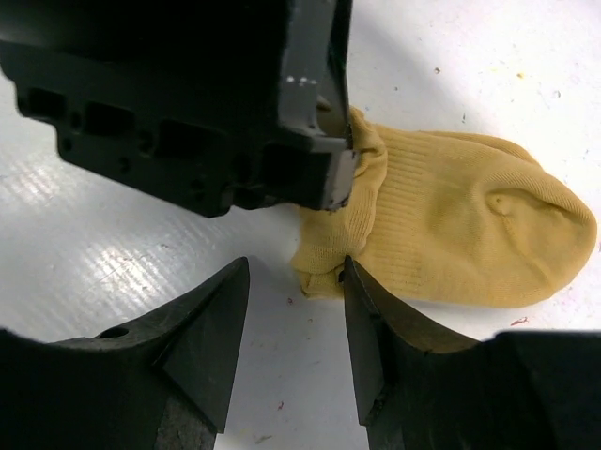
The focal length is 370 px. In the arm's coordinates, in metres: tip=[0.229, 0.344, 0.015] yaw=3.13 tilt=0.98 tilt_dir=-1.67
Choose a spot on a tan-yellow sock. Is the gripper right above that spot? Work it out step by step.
Tan-yellow sock: pixel (454, 217)
Going straight down, the gripper lands at: (294, 268)
Error right in the picture ≈ 0.064 m
Error up in the picture ≈ 0.021 m
Picture right, in the arm's axes = (cos(yaw), sin(yaw)) = (cos(3.13), sin(3.13)) = (-1.000, 0.012)
Picture up, in the arm's axes = (-sin(yaw), cos(yaw)) = (-0.012, -1.000)
Move = error right × picture right + error up × picture up = 0.064 × (-1.000, 0.012) + 0.021 × (-0.012, -1.000) = (-0.064, -0.020) m
Target = tip + move = (0.229, 0.344) + (-0.064, -0.020) = (0.165, 0.324) m
Distance to move = √((-0.064)² + (-0.020)²) = 0.067 m
Lined up (within 0.02 m)? 0.067 ≥ 0.02, so no
